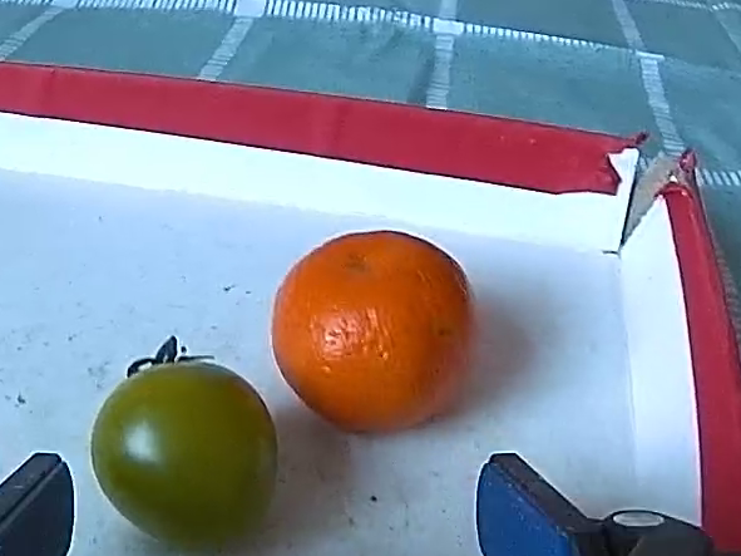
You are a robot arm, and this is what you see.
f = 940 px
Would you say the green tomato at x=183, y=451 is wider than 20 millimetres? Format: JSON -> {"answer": true}
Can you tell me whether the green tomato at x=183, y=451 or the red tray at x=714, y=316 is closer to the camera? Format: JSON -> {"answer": "green tomato"}
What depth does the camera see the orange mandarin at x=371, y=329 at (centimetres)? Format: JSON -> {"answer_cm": 18.6}
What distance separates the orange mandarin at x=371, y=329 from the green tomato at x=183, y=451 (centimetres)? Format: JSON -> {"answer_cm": 4.6}
